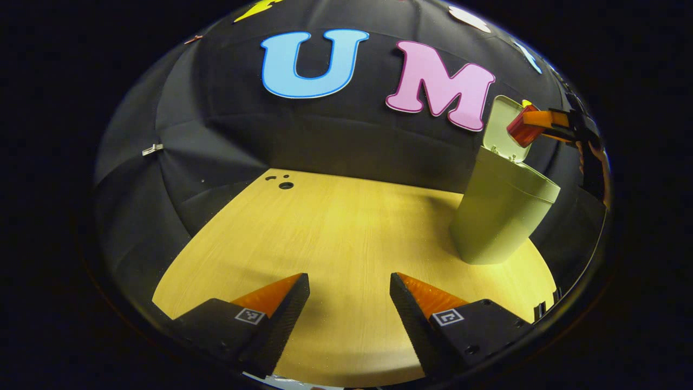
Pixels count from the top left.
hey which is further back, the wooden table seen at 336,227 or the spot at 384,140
Farther: the spot at 384,140

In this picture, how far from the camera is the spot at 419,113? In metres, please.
Its depth is about 0.444 m.

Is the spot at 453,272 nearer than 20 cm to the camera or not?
No

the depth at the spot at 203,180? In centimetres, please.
Estimated at 55.2 cm.

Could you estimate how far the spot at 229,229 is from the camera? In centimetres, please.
Somewhere near 37.5 cm.

